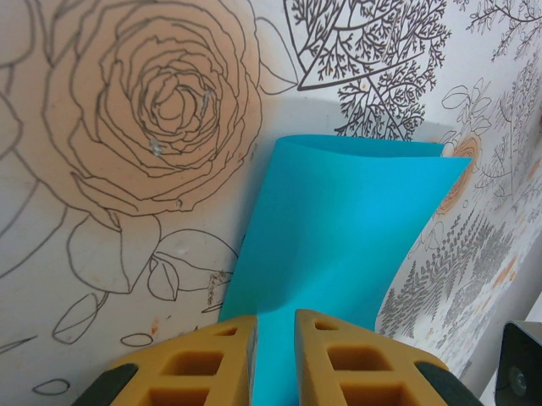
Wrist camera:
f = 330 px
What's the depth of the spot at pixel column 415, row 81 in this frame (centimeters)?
Estimated at 9.9 centimeters.
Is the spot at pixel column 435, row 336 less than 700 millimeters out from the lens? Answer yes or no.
Yes
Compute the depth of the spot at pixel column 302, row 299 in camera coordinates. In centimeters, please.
10.5 centimeters or so.
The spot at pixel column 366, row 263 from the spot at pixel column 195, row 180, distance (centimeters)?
Around 8.3 centimeters.
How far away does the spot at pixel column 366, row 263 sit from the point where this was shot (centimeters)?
12.3 centimeters.
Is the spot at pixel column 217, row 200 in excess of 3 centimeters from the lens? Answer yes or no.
Yes
